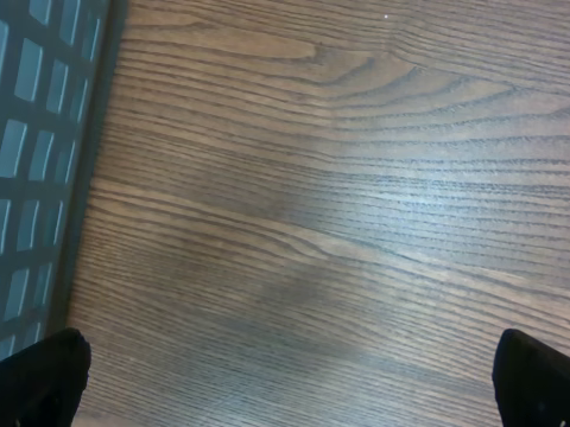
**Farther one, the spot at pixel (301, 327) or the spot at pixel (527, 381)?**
The spot at pixel (301, 327)

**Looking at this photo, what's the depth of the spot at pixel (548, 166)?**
24.7 cm

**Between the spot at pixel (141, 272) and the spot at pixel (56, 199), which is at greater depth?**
The spot at pixel (141, 272)

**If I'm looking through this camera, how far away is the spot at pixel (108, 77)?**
26.8 cm

